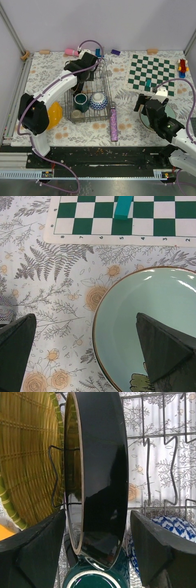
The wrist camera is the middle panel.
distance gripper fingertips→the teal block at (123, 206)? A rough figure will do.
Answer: 260mm from the fingertips.
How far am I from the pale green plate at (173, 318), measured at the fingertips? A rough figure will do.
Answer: Looks like 181mm.
